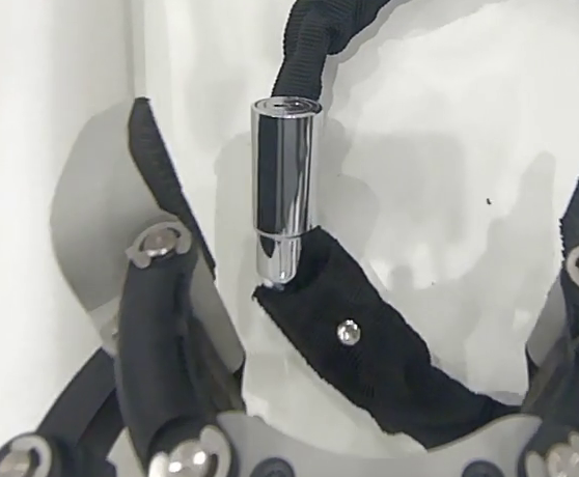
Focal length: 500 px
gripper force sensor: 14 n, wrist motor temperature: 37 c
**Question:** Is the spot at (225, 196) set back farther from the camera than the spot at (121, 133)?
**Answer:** yes

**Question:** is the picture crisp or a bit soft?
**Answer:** it's a bit soft and grainy, though you can still make out the main shapes.

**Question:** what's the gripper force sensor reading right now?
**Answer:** the gripper force sensor reads 14 n.

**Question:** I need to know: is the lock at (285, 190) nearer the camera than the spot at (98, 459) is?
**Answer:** no

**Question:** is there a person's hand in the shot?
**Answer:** no, there's no hand to be seen.

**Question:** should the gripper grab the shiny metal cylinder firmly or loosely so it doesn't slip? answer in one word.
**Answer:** firmly

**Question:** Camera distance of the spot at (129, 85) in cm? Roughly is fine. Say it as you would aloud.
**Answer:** eighteen centimetres

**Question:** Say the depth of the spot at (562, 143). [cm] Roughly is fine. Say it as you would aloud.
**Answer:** fifteen centimetres

